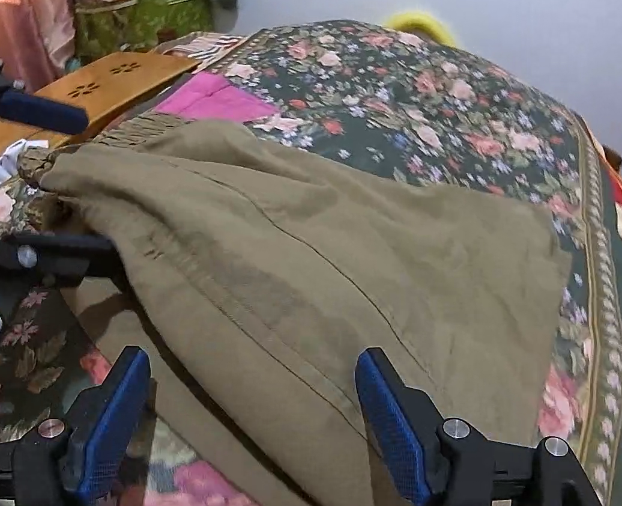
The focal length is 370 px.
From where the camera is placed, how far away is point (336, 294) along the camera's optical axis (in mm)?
140

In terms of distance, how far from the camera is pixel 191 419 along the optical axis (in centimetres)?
11.4

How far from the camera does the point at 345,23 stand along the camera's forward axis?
0.735m

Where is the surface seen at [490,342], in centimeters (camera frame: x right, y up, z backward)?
(11.8, -5.6, -21.6)

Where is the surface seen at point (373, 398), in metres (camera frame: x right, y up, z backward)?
(0.019, -0.041, -0.100)

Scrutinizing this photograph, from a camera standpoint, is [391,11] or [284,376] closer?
[284,376]

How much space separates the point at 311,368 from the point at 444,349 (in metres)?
0.117

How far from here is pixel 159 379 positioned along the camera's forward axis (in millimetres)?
121

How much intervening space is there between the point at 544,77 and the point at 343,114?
1.289m

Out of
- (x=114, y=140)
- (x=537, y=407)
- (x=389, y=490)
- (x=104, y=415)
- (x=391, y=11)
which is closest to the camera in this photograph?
(x=104, y=415)

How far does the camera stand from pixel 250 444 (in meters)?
0.112

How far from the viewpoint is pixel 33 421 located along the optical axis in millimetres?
97

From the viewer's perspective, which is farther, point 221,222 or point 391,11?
point 391,11

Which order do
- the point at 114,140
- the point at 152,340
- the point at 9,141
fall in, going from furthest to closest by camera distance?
the point at 9,141 → the point at 114,140 → the point at 152,340

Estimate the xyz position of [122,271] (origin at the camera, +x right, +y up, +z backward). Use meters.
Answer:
(-0.077, -0.008, -0.138)

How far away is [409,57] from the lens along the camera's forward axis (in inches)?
25.94

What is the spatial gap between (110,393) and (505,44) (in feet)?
5.194

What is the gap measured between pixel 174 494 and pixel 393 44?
80.6 cm

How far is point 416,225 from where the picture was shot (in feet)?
0.960

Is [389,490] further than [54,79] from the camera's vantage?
No

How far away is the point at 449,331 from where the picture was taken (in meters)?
0.216

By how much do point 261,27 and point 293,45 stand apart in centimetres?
107.8

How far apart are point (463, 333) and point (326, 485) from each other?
0.149m
